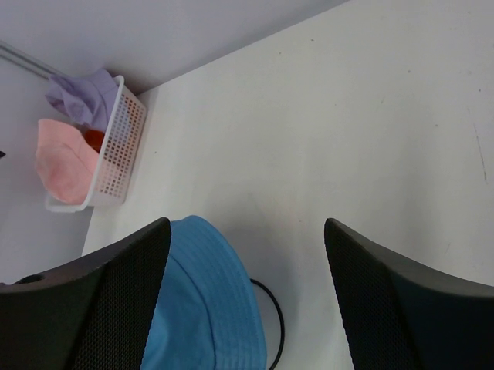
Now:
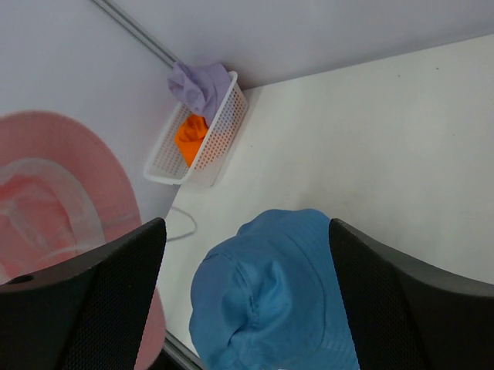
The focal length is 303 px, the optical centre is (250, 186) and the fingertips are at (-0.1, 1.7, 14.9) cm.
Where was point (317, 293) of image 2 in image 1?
[199, 312]
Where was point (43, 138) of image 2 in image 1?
out of view
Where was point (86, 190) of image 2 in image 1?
out of view
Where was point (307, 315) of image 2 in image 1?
[191, 342]
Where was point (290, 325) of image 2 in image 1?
[170, 359]
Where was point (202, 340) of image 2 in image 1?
out of view
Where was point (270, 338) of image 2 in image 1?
out of view
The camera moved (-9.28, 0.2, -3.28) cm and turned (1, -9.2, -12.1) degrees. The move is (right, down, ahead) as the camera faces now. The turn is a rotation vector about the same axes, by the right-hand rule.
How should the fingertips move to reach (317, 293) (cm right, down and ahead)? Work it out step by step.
Same point in image 1: (199, 312)
Lens distortion: small
Without the rotation = (199, 312) rotated by (-1, 9.2, 12.1) degrees = (222, 307)
Shift in x = 222 - 317 = -95 px
Pixels from centre = 222 - 250 = -28 px
Depth = (focal length * move right - pixels from centre * move ahead) / shift = (303 * (-9.28) - (-28) * (-3.28)) / (-95) = (-2811.84 - 91.84) / (-95) = -2903.68 / (-95) = 30.6 cm
Right of the camera = (x - centre x) * depth / focal length = (317 - 250) * 30.6 / 303 = 6.8 cm
Down from the camera = (y - centre y) * depth / focal length = (293 - 186) * 30.6 / 303 = 10.8 cm
From the fingertips = (right, down, depth) - fingertips = (6.8, 10.8, 30.6) - (-0.1, 1.7, 14.9) = (6.9, 9.1, 15.7) cm
Is that point where the fingertips would close? no
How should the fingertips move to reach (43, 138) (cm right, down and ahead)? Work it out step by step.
Same point in image 1: out of view, so can't triangulate
Depth: about 24.7 cm
Right of the camera: about -17.1 cm
Down from the camera: about -4.0 cm
From the fingertips = (right, down, depth) - fingertips = (-17.1, -4.0, 24.7) - (-0.1, 1.7, 14.9) = (-17.0, -5.7, 9.8) cm
Is that point where the fingertips would close? no
